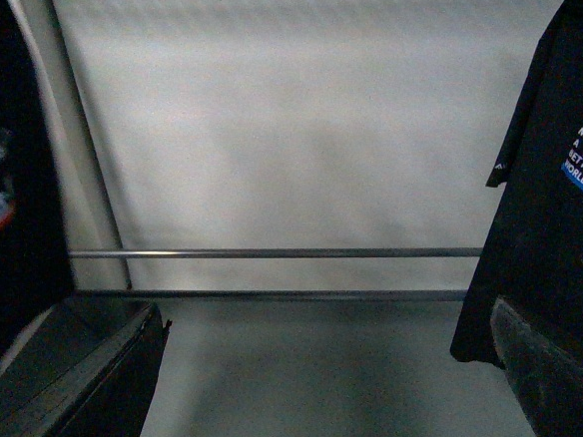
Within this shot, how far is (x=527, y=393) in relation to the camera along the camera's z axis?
0.285 feet

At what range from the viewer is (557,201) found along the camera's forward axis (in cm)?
64.5

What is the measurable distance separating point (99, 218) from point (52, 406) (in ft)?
4.549

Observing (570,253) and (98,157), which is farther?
(98,157)

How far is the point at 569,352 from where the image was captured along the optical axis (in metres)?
0.076

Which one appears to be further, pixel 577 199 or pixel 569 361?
pixel 577 199

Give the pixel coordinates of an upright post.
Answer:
(67, 127)

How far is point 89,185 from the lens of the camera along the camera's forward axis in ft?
4.108

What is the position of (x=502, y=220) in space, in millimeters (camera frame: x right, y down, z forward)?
(387, 5, 731)

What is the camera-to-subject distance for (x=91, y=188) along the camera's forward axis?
1.263 meters

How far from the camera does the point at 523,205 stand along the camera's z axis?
2.289 feet

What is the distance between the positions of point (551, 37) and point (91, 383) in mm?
732

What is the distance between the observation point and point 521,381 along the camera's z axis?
0.291 ft

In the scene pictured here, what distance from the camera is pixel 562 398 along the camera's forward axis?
0.077 meters

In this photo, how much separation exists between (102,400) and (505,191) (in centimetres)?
76.4

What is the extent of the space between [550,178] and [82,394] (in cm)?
74.7

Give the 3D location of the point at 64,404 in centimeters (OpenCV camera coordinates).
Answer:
(-3.8, 3.1, 6.5)

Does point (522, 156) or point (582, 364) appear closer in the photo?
point (582, 364)
